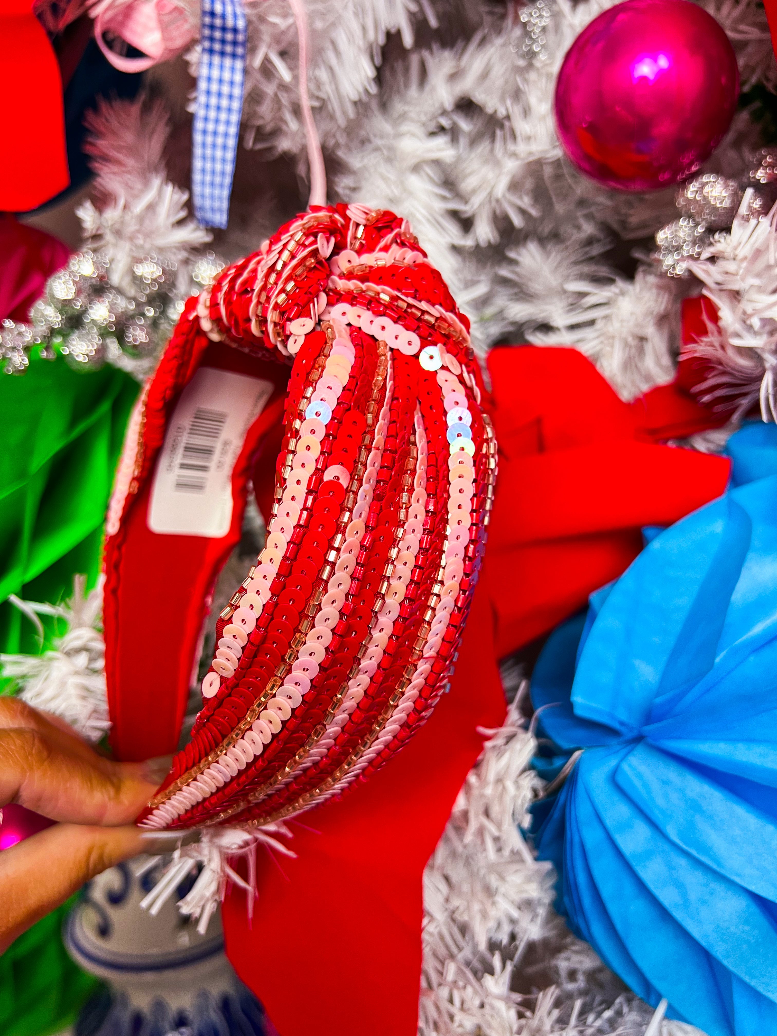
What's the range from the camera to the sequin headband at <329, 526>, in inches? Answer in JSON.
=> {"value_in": 8.3}
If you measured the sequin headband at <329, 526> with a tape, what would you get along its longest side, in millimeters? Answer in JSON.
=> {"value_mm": 138}
